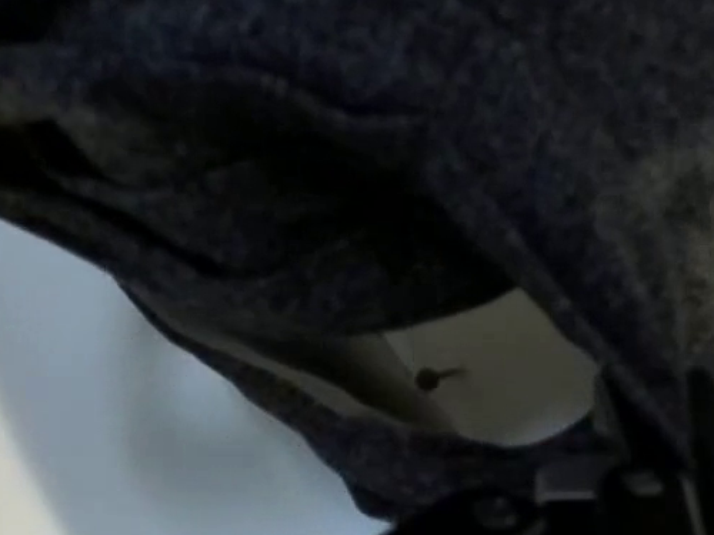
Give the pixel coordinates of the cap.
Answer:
(431, 47)

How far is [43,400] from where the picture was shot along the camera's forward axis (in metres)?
0.339

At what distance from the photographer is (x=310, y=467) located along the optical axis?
27.2 cm

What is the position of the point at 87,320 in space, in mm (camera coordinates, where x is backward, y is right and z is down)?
(-338, -83, 17)

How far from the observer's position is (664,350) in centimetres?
13.5

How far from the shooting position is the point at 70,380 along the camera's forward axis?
33.5cm

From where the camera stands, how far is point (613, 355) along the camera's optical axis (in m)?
0.135

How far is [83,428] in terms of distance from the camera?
12.81 inches

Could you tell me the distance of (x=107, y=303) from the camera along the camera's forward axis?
336 mm

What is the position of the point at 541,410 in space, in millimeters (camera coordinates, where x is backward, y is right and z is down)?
(-247, 45, 34)

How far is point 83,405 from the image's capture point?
12.93 inches
